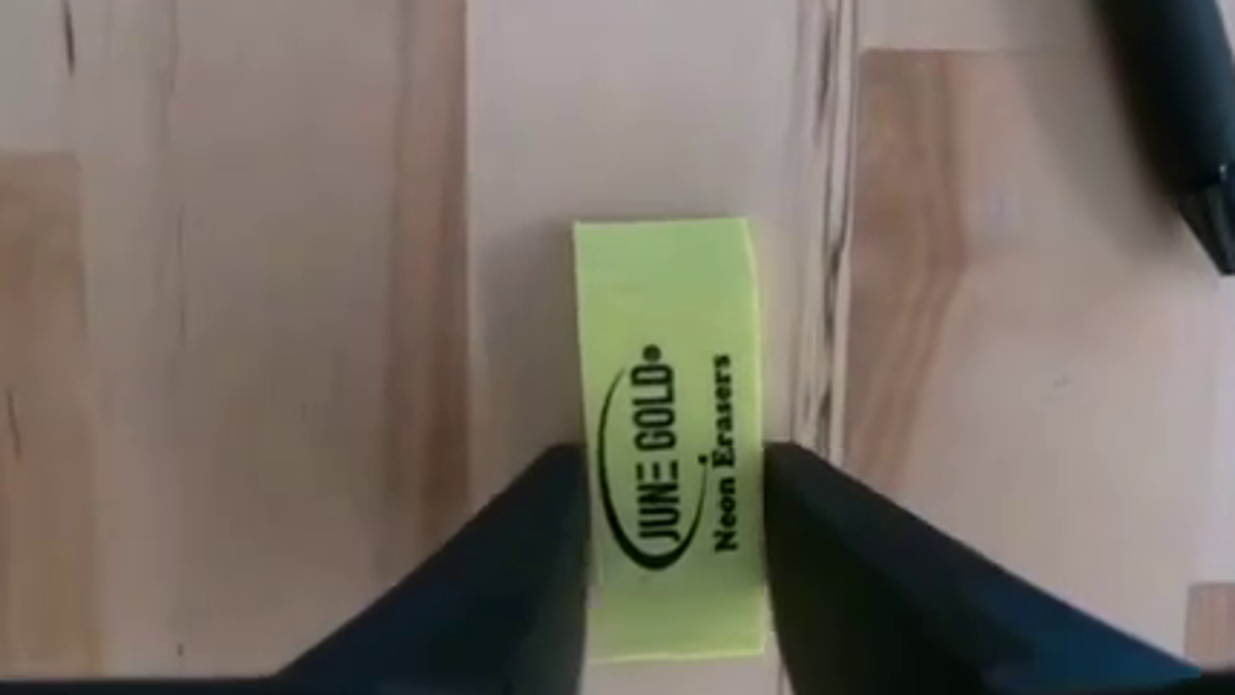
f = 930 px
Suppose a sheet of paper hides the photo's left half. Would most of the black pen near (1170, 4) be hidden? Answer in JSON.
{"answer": "no"}

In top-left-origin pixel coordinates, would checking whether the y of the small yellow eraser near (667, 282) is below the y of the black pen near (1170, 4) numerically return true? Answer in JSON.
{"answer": "no"}

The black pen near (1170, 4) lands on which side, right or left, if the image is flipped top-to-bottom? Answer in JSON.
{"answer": "right"}

